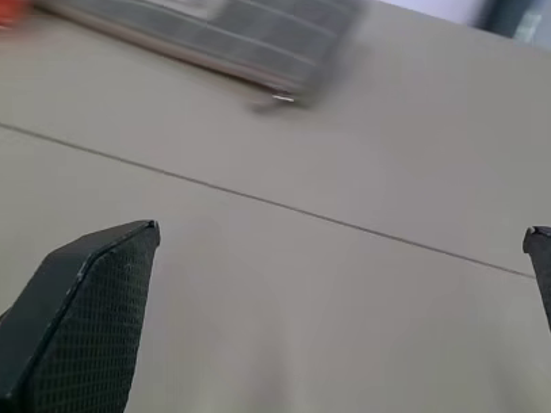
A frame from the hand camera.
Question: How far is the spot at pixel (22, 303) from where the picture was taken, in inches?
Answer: 2.6 in

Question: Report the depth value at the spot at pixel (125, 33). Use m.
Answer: 0.341 m

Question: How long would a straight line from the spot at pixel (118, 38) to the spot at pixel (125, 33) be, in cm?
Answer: 2.1 cm

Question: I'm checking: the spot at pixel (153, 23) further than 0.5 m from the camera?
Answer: no

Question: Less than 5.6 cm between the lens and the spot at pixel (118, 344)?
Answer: no

